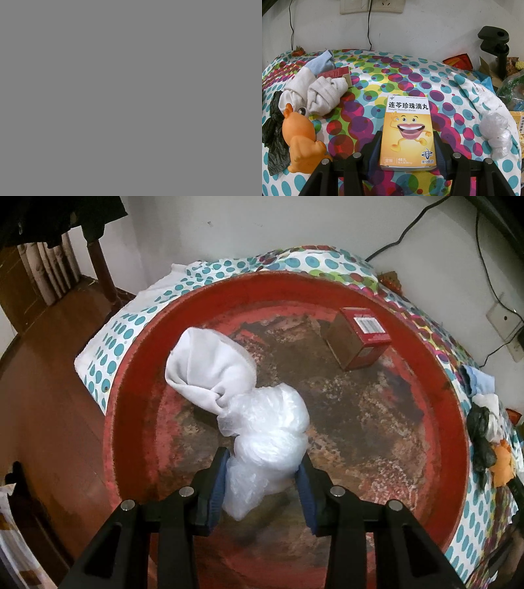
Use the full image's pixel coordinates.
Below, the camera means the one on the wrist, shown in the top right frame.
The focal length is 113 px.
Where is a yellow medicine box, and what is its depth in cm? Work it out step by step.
Location: (408, 129)
Endpoints: (382, 132), (432, 135)
Apparent span = sqrt((432 - 382)**2 + (135 - 132)**2) = 50 px
True span ~ 5.1 cm
Distance = focal length * true span / apparent span = 113 * 5.1 / 50 = 11.5 cm
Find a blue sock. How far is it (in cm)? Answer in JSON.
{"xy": [322, 63], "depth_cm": 15.5}
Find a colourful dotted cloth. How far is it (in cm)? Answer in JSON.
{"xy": [408, 72], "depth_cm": 23.3}
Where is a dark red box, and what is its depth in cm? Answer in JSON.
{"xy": [335, 74], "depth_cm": 15.3}
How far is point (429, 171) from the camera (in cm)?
11.0
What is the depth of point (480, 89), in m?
0.193
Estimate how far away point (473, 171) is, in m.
0.061
